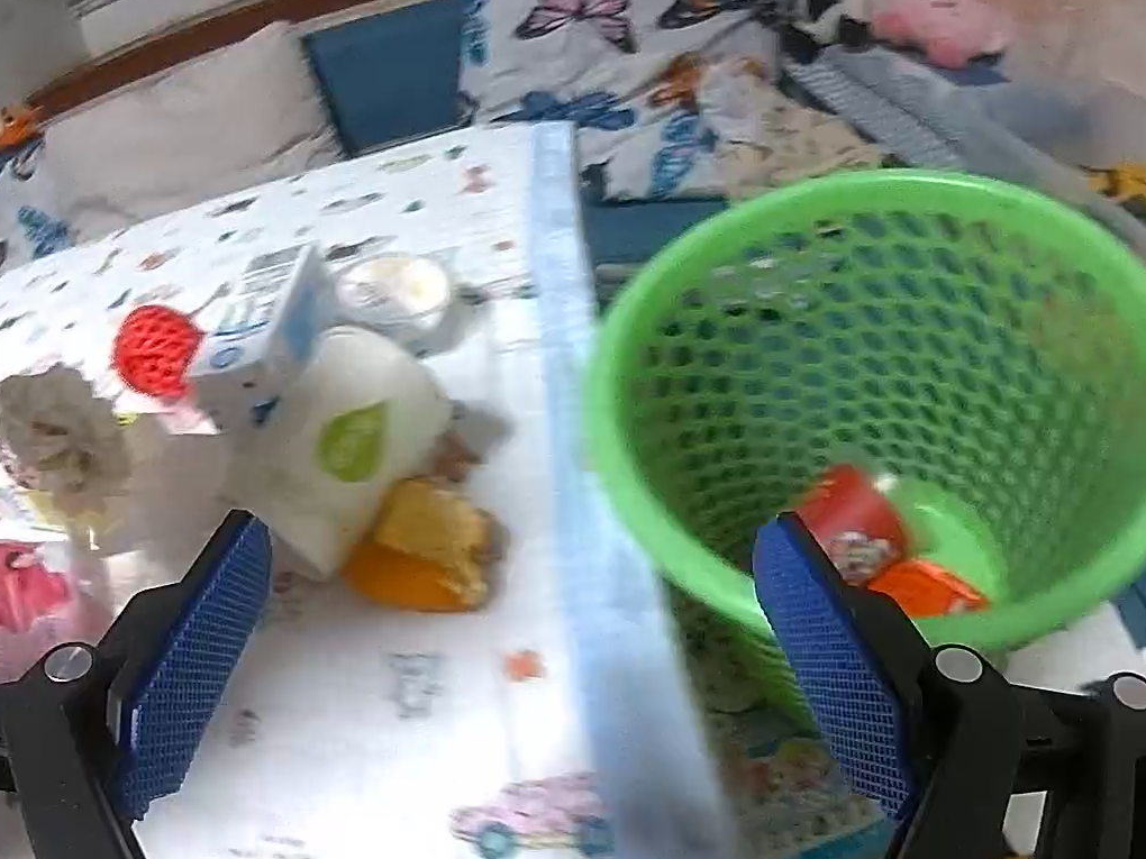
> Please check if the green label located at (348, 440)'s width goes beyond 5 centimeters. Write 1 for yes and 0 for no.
0
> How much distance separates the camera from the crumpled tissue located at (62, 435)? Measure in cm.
Somewhere near 23.1 centimeters.
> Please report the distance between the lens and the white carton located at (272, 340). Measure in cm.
Roughly 28.9 centimeters from the viewpoint.
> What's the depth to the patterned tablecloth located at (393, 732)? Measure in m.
The patterned tablecloth located at (393, 732) sits about 0.198 meters away.
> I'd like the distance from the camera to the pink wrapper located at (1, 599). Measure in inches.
That's 8.7 inches.
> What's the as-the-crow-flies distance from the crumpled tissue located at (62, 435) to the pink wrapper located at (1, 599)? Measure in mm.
Looks like 84 millimeters.
